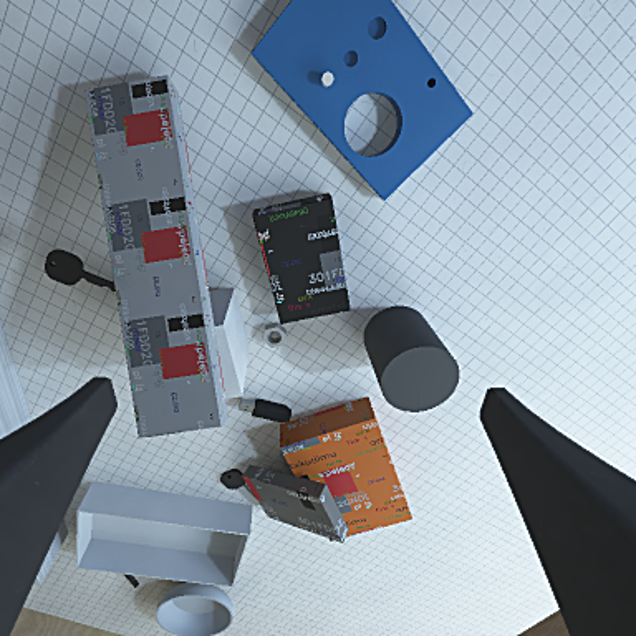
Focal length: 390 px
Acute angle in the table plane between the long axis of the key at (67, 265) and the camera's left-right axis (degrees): 28
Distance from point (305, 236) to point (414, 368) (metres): 0.108
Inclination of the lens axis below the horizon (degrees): 63
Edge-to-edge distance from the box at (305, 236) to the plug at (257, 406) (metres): 0.079
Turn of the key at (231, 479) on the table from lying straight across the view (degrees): 60
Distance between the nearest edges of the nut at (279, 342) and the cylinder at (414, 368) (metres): 0.060
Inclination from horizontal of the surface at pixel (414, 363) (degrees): 0
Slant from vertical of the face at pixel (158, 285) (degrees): 64
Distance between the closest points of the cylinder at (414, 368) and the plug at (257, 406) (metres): 0.081
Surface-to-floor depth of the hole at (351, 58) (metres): 0.004
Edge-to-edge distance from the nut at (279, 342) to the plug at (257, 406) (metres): 0.054
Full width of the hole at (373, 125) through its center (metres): 0.034
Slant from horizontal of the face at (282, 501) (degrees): 33
